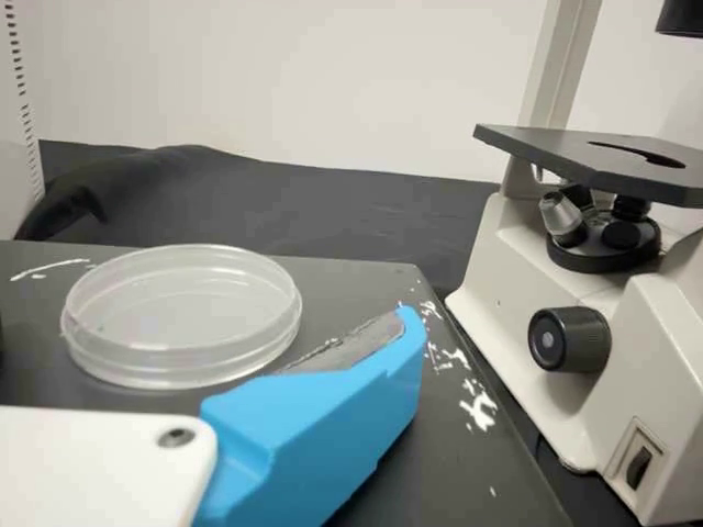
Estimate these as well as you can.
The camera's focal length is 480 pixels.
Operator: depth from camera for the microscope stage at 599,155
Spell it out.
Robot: Fourteen inches.
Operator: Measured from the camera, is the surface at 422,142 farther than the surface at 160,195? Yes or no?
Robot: Yes.
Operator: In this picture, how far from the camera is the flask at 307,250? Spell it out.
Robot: Not visible.
